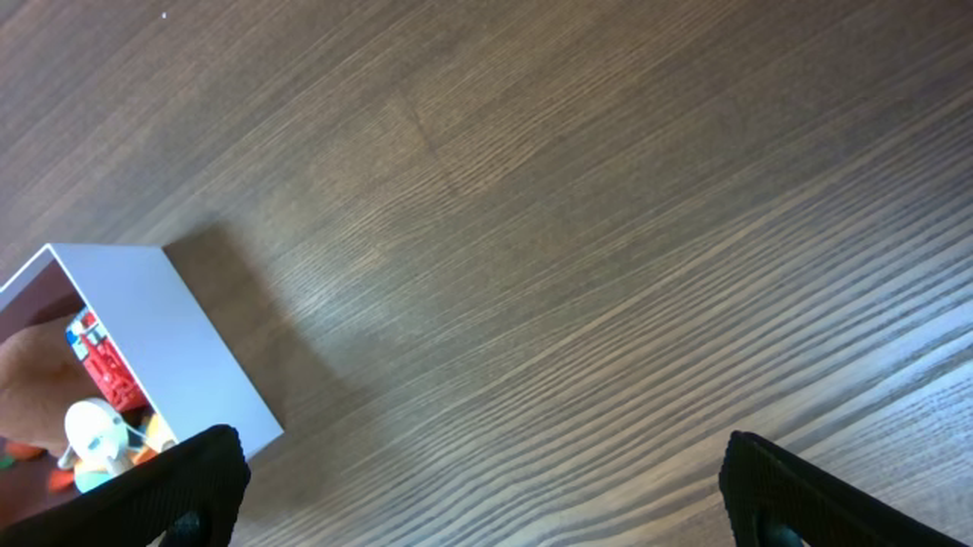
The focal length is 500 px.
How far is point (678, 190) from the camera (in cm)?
33.1
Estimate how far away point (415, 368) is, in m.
0.372
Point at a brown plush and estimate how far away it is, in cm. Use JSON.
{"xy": [46, 380], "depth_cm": 35.1}
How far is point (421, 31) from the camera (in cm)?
36.6
